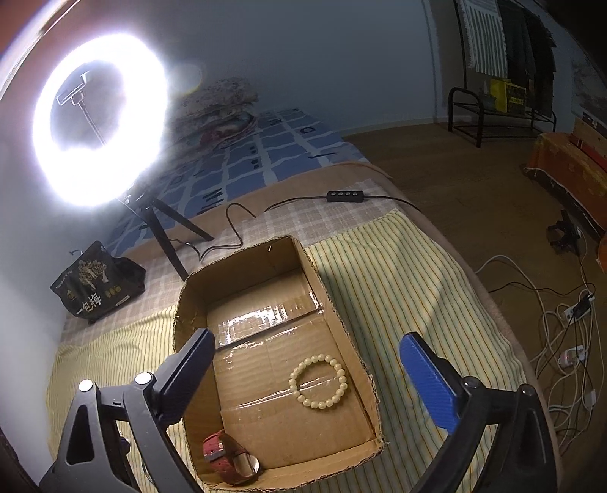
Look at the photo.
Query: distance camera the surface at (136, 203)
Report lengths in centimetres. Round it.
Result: 31 cm.
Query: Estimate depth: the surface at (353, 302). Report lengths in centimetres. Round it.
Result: 28 cm.
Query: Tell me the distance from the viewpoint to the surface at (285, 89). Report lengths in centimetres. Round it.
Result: 120 cm.
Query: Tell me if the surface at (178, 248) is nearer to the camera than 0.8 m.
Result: Yep.
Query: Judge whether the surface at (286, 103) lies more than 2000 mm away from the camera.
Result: Nope.
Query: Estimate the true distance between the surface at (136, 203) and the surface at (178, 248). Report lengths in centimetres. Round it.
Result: 17 cm.
